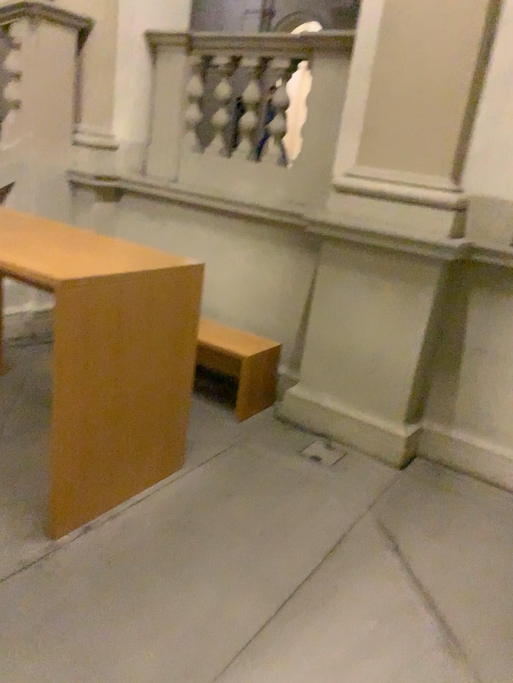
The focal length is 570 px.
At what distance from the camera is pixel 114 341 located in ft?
7.53

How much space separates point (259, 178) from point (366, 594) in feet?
9.11

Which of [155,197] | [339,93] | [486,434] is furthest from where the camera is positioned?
[155,197]

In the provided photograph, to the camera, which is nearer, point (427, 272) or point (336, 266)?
point (427, 272)

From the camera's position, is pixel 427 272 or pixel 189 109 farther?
pixel 189 109

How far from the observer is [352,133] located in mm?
3168

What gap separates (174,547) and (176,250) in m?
2.44

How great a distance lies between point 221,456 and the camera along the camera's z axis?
313 cm

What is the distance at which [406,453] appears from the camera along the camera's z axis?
10.7ft

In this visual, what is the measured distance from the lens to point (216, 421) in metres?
3.54

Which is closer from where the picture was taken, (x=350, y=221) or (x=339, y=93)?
(x=350, y=221)

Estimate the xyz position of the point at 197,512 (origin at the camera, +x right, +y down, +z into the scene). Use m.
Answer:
(-0.27, 0.82, 2.62)

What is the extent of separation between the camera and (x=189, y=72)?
13.8 feet

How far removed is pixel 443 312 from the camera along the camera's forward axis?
319 centimetres

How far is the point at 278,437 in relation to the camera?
3461 millimetres

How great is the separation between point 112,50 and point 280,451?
3096 millimetres

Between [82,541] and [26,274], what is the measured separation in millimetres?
1123

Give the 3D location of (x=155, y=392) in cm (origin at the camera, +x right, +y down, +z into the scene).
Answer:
(-46, 27, 261)

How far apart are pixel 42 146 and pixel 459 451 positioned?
3.51 meters

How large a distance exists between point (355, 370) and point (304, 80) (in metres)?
1.84

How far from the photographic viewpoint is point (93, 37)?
405 cm

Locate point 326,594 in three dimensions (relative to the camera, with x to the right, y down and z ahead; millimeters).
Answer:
(277, 1029, 2238)

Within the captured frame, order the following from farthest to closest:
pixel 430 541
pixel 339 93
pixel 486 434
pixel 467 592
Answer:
1. pixel 339 93
2. pixel 486 434
3. pixel 430 541
4. pixel 467 592
